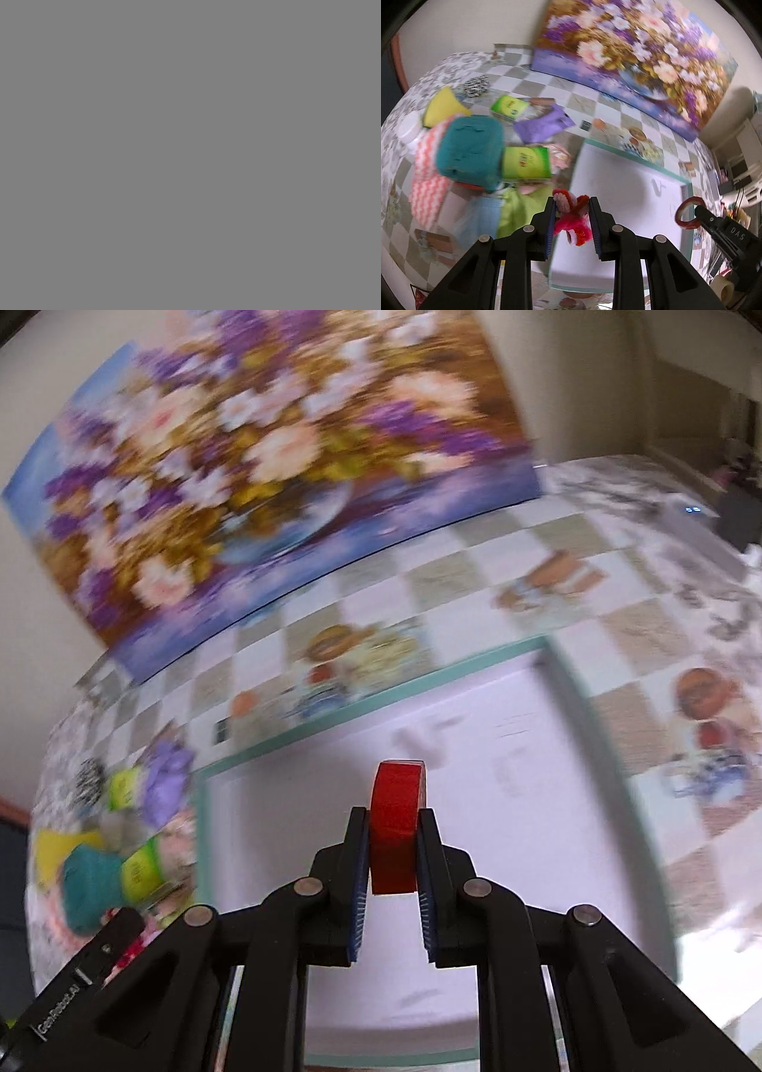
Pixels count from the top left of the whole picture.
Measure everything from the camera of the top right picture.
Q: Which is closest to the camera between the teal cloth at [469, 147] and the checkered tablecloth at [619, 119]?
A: the teal cloth
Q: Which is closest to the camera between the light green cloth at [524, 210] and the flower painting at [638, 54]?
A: the light green cloth
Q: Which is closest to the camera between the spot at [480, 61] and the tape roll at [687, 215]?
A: the tape roll at [687, 215]
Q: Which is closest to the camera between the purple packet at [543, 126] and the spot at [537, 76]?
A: the purple packet at [543, 126]
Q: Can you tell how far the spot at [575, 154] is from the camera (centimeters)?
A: 26.0 cm
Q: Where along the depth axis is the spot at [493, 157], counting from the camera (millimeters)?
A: 140 mm
